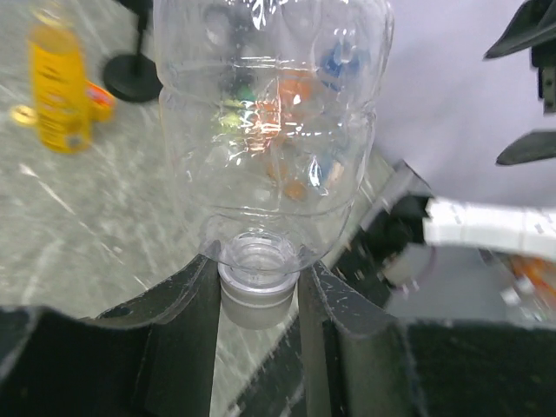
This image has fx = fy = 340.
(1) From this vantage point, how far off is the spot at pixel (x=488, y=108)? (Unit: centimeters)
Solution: 67.7 cm
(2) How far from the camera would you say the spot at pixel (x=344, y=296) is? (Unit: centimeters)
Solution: 8.8 cm
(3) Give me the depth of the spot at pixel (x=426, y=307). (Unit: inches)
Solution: 26.1 in
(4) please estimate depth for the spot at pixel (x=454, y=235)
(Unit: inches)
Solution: 20.6 in
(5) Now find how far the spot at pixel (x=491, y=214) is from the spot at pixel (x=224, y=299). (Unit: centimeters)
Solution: 49.7 cm
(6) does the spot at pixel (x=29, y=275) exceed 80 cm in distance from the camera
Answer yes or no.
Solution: No
